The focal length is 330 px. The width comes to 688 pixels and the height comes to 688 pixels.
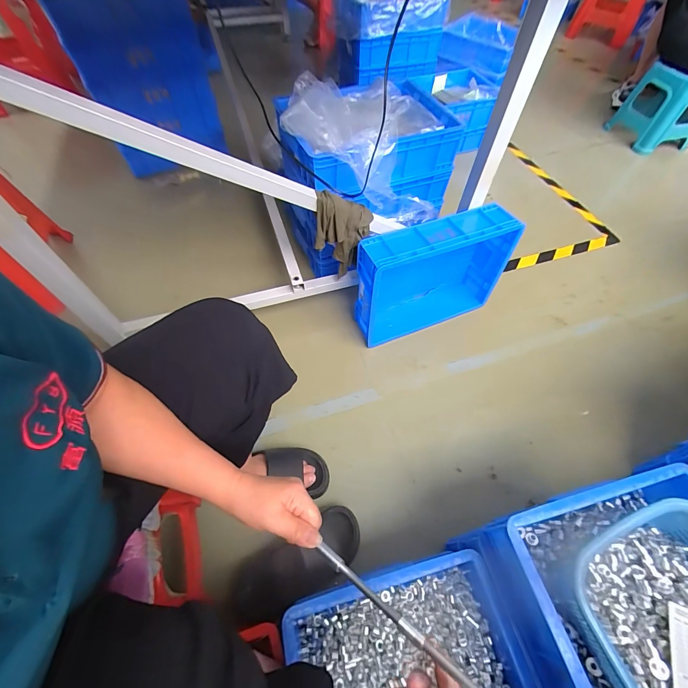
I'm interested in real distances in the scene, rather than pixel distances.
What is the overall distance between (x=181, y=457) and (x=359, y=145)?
66.7 cm

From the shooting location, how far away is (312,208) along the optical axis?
2.233 feet

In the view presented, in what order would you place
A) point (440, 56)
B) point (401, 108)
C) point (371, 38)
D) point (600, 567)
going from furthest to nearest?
point (440, 56)
point (371, 38)
point (401, 108)
point (600, 567)

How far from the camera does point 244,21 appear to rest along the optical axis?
201.0cm

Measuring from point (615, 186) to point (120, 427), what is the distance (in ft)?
6.768

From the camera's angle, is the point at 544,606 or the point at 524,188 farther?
the point at 524,188

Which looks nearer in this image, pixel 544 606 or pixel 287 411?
pixel 544 606

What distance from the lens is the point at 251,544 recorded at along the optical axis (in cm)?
66.4

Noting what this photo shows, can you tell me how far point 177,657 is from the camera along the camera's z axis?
9.19 inches

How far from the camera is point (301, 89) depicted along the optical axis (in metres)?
0.834

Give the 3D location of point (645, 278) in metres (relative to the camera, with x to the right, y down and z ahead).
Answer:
(1.010, -0.221, 1.115)

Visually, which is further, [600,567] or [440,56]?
[440,56]

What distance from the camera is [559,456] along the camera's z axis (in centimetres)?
81.2

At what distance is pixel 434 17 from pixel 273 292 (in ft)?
4.070

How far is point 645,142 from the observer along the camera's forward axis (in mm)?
1488

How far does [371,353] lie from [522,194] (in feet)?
3.306

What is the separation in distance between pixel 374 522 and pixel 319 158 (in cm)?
80.7

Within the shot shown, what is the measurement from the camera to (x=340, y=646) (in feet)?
1.501

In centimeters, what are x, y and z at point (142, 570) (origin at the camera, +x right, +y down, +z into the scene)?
(-28.7, 32.3, 47.4)

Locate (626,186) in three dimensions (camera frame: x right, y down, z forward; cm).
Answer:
(128.9, -71.7, 151.8)

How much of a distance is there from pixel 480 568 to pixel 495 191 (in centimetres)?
136.6

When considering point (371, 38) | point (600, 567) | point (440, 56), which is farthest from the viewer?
point (440, 56)

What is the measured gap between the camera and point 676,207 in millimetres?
1390
